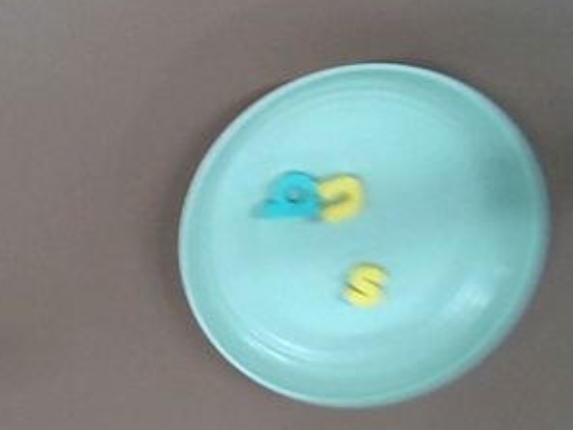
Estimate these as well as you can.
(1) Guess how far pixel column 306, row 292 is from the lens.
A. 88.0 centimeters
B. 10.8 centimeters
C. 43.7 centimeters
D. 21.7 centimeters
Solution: C
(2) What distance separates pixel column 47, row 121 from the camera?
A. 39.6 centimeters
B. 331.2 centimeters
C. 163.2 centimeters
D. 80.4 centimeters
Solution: A
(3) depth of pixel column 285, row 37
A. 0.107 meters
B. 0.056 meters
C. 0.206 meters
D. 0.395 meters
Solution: D
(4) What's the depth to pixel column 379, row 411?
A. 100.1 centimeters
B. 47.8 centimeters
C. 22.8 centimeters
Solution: B
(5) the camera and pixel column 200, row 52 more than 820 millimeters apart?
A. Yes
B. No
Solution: B
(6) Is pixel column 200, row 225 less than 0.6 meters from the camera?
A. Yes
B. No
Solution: A
